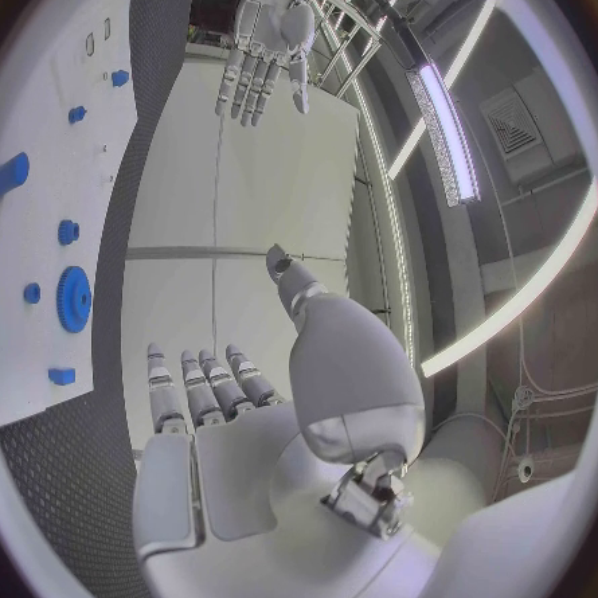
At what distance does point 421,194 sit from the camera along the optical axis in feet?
5.919

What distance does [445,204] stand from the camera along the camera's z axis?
1563mm

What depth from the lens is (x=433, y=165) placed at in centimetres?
162.9

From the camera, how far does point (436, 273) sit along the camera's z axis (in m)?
1.754

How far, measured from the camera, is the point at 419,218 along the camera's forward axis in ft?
6.069

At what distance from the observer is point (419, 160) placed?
1.755 m

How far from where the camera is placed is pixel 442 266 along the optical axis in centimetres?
169.3

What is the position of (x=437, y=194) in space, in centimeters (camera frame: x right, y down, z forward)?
(165.6, -98.6, 166.1)

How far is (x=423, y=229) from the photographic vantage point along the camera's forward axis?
1829 millimetres

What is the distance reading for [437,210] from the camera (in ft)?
5.526
